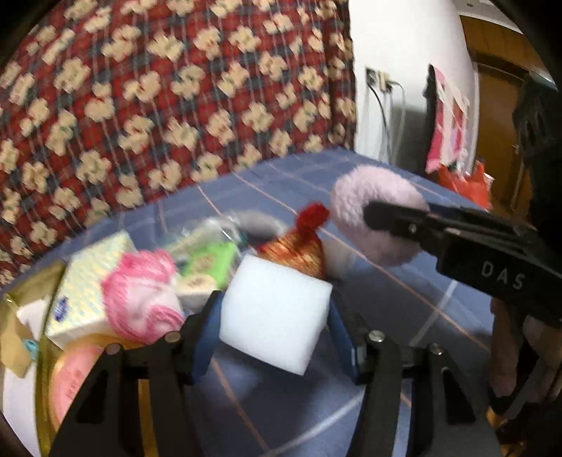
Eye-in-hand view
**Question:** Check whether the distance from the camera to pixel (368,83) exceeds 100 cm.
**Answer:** No.

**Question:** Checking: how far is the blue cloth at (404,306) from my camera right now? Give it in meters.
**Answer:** 0.163 m.

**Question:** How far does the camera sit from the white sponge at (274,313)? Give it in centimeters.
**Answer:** 10.5 cm.

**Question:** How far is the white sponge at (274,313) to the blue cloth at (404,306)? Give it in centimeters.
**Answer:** 13.4 cm.

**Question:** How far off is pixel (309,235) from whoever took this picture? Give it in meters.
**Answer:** 0.187 m.

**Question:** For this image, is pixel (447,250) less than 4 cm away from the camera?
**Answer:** No.

